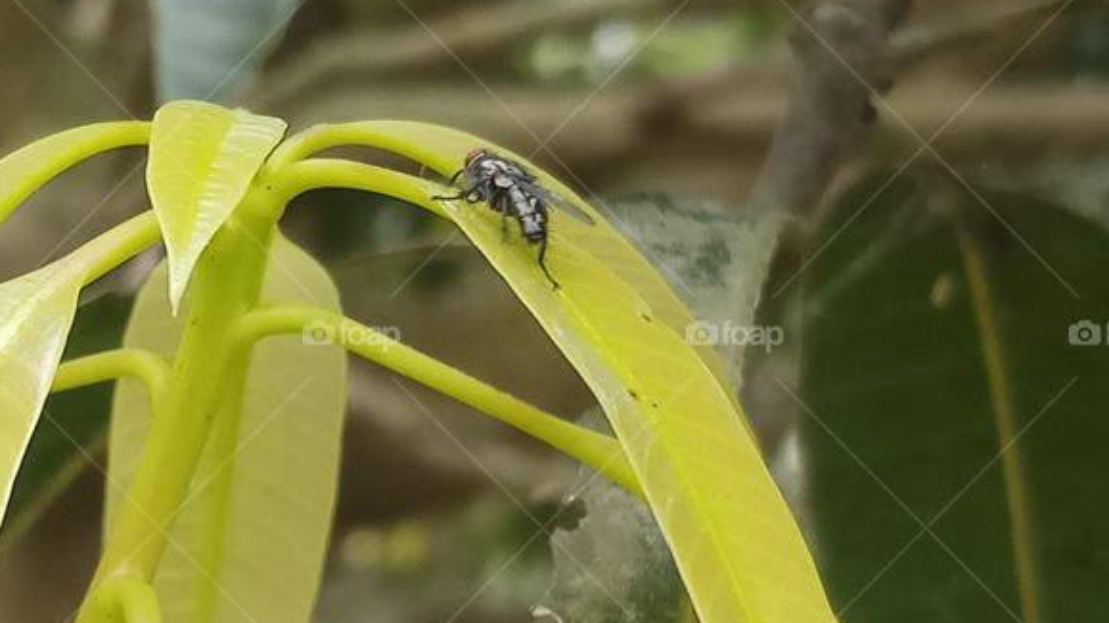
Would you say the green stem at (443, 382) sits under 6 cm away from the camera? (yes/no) no
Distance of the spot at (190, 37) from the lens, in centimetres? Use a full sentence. The z-distance from the camera to the spot at (190, 37) is 16.5 cm.
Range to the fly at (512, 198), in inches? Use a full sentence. Looking through the camera, the fly at (512, 198) is about 6.2 in away.
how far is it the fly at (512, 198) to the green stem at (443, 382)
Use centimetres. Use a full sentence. The distance from the fly at (512, 198) to the green stem at (443, 382) is 1.7 cm.
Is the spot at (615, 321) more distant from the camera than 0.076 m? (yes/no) yes
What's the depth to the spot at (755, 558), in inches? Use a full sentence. The spot at (755, 558) lies at roughly 5.4 in from the camera.
